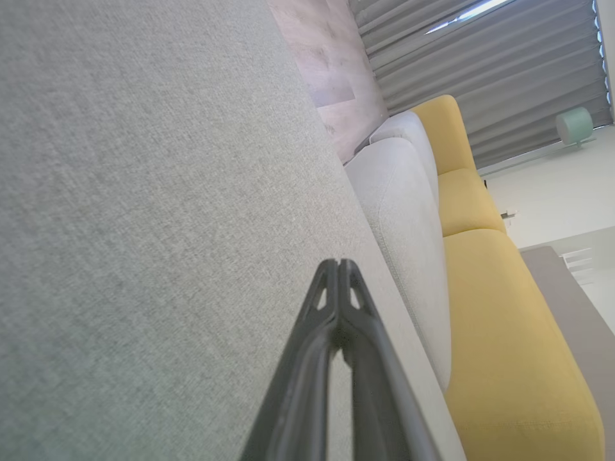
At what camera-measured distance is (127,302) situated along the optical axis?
0.405 feet

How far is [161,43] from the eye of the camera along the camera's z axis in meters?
0.18

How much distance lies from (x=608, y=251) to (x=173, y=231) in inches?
89.09

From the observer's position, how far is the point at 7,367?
0.302 ft

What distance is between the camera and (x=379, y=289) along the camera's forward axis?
1.167 ft

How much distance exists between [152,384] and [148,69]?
0.15m

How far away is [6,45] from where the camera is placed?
0.377 ft

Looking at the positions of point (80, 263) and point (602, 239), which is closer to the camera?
point (80, 263)

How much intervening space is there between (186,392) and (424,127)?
2822mm

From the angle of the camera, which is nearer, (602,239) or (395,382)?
(395,382)

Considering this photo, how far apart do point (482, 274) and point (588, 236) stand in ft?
3.10

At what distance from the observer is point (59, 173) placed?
11.8cm

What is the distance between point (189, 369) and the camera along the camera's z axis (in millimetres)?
135

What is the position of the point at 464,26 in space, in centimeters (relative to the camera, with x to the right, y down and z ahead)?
(150.5, -197.5, 291.2)

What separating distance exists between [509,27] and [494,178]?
1412 millimetres

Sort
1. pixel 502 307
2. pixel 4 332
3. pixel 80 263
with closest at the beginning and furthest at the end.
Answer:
pixel 4 332 → pixel 80 263 → pixel 502 307

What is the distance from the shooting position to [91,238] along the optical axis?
0.393ft

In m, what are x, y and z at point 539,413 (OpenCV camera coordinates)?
(0.550, 0.436, 0.661)

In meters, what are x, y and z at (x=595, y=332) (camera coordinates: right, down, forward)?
(1.114, 0.395, 1.069)

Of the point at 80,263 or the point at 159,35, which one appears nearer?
the point at 80,263

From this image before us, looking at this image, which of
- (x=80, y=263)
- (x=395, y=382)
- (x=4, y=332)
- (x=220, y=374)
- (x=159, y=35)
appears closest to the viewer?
(x=395, y=382)

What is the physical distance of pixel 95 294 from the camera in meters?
0.12

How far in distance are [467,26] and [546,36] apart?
72.3cm
